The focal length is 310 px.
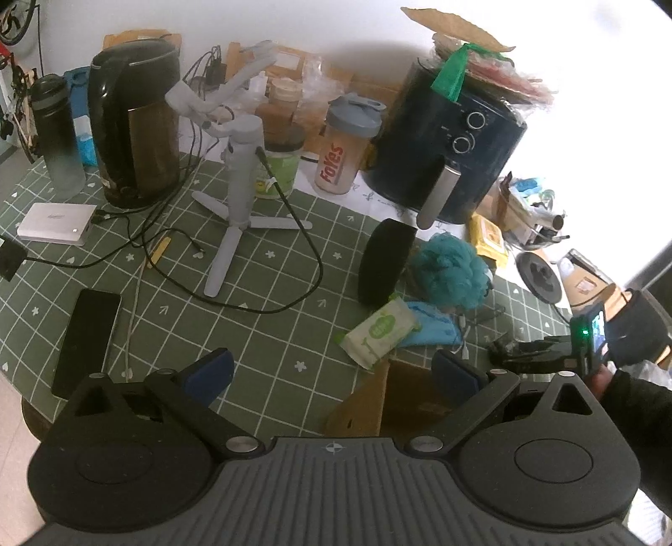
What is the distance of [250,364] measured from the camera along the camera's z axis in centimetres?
36.0

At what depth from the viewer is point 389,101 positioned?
731mm

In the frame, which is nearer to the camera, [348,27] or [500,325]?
[500,325]

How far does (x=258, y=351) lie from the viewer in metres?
0.373

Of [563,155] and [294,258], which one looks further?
[563,155]

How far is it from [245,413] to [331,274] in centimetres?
24.0

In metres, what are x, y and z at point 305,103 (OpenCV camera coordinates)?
(-0.058, -0.373, 0.584)

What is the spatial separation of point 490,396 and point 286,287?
0.378 m

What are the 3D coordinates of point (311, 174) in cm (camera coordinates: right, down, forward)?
(-4.4, -21.3, 60.7)

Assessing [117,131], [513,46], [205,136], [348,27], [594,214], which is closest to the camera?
[117,131]

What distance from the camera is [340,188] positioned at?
563 millimetres

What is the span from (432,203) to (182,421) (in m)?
0.534

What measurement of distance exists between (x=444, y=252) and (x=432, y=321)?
104 mm

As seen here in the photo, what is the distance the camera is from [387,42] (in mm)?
654

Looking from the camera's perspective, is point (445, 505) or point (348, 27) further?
point (348, 27)

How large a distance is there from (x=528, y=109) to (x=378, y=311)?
1.373 feet

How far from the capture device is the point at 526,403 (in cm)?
8.0

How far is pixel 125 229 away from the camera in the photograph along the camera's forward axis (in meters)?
0.408

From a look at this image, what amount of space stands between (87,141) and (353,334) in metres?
0.624

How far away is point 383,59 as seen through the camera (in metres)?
0.695

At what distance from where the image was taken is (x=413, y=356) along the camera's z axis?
42.9 centimetres

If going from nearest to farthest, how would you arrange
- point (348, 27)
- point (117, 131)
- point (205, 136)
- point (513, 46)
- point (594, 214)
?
1. point (117, 131)
2. point (513, 46)
3. point (205, 136)
4. point (348, 27)
5. point (594, 214)

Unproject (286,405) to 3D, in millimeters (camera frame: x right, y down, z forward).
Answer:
(-55, 146, 343)
